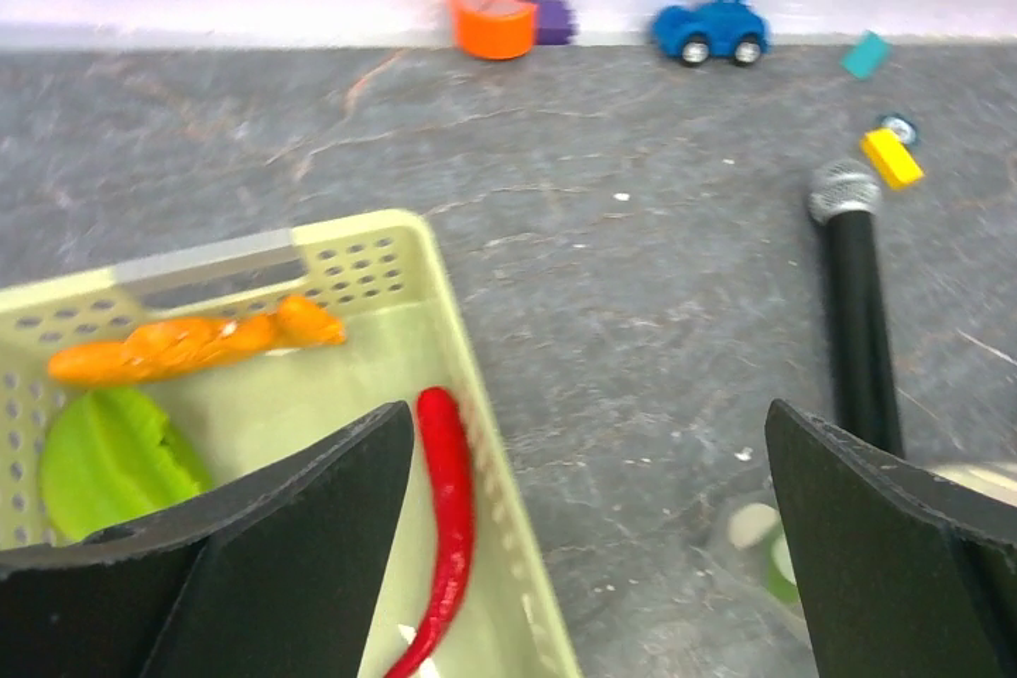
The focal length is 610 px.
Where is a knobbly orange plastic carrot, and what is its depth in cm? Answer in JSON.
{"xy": [177, 346], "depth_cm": 29.1}
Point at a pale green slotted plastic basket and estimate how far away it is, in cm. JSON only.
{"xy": [256, 408], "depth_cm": 34.4}
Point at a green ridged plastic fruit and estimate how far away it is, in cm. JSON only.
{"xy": [119, 462], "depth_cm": 27.4}
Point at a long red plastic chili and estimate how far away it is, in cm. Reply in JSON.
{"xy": [439, 424], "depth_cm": 33.2}
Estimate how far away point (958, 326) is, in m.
0.460
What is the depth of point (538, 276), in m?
0.411
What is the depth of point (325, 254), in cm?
31.5
